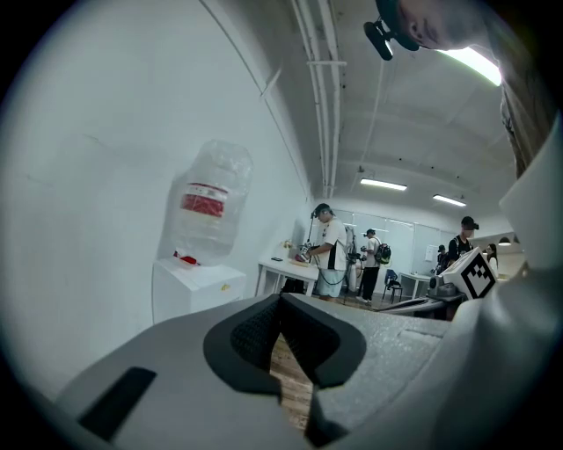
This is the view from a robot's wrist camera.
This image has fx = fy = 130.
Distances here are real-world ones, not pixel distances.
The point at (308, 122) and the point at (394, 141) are 2.3 m apart.
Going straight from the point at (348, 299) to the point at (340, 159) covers 3.9 m.
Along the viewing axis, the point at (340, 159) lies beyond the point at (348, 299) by 0.7 m.
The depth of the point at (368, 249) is 2.8 m.
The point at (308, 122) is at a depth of 2.3 m.
